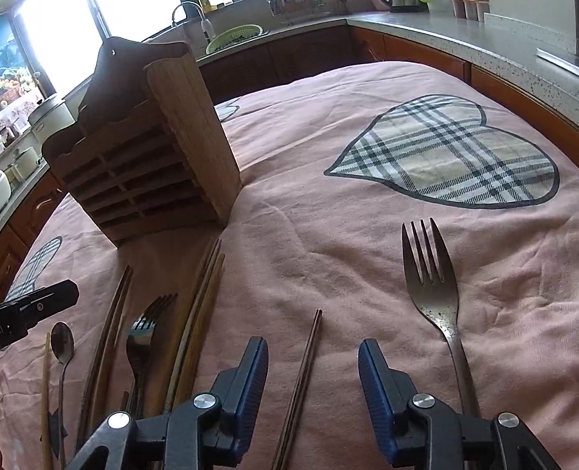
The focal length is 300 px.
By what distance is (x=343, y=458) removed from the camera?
96 mm

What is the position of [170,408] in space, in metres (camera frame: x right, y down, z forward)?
(-0.069, 0.093, 0.134)

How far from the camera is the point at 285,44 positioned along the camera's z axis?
3.671ft

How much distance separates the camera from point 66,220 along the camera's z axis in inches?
16.18

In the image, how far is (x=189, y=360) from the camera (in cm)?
15.4

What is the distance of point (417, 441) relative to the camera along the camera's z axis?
0.059m

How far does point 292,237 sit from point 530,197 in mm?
175

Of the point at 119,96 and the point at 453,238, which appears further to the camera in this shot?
the point at 119,96

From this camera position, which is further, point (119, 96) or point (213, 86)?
point (213, 86)

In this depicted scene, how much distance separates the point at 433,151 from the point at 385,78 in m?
0.236

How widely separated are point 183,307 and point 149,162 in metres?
0.108

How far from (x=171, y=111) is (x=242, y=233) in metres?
0.105

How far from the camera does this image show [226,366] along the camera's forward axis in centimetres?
14.4

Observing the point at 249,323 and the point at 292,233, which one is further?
the point at 292,233

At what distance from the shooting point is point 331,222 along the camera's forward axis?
19.9cm

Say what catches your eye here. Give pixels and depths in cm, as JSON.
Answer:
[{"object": "pink cloth table", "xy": [353, 252], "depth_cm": 17.4}, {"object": "brown wooden utensil box", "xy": [146, 166], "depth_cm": 20.1}, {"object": "thin dark wooden chopstick", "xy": [292, 415], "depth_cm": 11.6}]

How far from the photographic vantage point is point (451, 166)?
0.667 ft

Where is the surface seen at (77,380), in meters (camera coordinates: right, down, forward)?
(-0.171, 0.106, 0.167)
